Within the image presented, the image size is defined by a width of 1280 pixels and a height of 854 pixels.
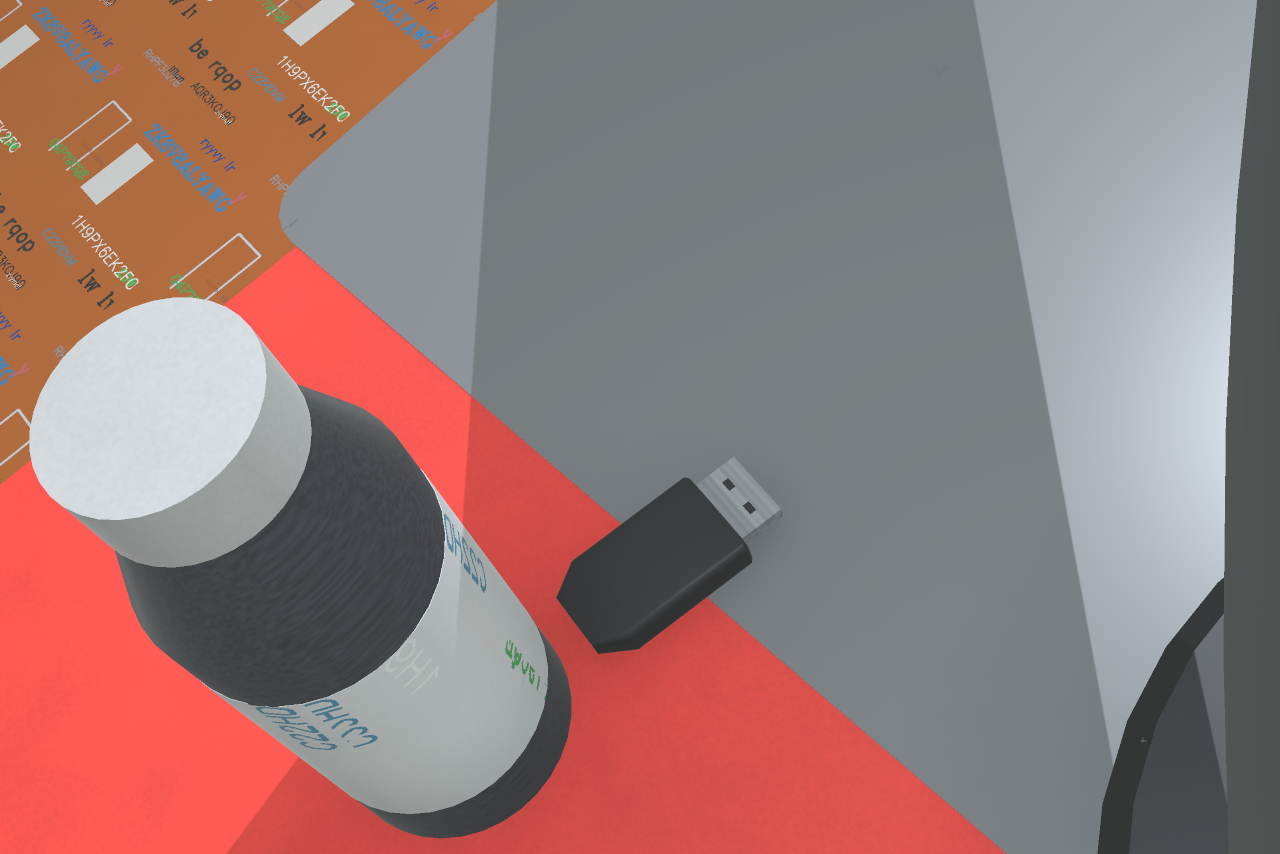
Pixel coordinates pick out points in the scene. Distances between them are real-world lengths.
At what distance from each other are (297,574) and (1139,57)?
206mm

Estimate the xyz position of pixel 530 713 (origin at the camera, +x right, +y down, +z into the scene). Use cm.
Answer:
(-1.8, 4.6, 25.7)

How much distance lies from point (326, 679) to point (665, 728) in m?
0.078

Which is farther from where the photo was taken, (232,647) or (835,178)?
(835,178)

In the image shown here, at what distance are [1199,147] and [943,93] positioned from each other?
51 millimetres

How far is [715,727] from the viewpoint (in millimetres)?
270

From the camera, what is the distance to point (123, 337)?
19.4 cm

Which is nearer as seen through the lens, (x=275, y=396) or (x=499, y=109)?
(x=275, y=396)

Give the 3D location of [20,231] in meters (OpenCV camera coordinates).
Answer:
(-0.593, -0.187, 1.538)

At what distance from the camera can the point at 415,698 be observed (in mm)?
226

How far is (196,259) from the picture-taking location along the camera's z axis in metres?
1.467

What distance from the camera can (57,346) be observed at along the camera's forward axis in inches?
57.27

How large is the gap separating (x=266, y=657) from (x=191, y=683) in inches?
4.01

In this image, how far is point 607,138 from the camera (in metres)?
0.339

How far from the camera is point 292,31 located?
158.7 centimetres

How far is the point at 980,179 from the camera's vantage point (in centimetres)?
31.2

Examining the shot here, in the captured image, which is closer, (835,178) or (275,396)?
(275,396)

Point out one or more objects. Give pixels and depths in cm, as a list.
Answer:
- plug [666, 558]: 27.9 cm
